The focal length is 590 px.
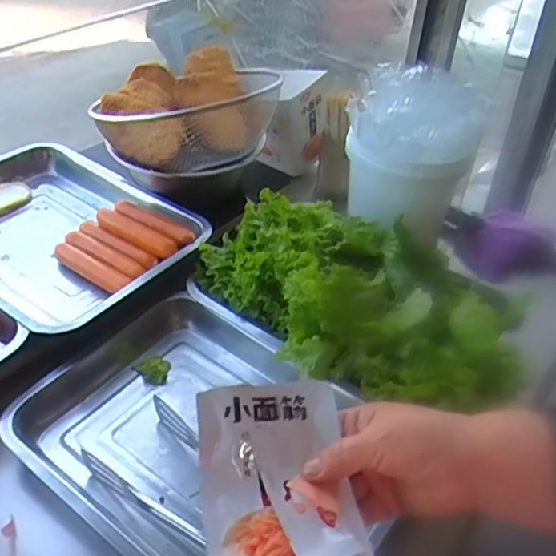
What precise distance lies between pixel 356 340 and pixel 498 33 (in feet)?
1.627

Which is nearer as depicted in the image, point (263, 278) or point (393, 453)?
point (393, 453)

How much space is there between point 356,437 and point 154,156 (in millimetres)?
478

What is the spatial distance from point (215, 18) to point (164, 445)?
725mm

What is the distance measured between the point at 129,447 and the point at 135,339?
135 millimetres

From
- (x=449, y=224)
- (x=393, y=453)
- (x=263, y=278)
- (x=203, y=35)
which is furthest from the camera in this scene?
(x=203, y=35)

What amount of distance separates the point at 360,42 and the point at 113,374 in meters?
0.624

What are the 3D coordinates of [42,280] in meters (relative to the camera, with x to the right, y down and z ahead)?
(-0.283, 0.002, 0.711)

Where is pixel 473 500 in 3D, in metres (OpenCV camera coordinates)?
(0.124, 0.141, 0.375)

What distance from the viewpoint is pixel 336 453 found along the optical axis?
382mm

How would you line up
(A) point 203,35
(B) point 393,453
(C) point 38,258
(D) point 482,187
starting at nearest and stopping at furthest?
(B) point 393,453
(C) point 38,258
(A) point 203,35
(D) point 482,187

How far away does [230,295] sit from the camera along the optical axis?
0.670 meters

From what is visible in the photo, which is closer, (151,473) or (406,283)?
(151,473)

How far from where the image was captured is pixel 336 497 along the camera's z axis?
1.260ft

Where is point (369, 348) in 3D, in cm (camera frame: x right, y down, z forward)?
(9.2, 7.1, 59.4)

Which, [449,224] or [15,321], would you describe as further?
[449,224]

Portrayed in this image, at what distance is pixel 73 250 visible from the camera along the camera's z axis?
0.724 m

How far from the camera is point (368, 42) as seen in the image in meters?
0.904

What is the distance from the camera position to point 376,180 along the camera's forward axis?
2.523 ft

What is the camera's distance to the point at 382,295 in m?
0.673

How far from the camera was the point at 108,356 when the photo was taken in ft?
2.175

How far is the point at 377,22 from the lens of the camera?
0.866 meters

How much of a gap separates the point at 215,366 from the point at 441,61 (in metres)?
0.495
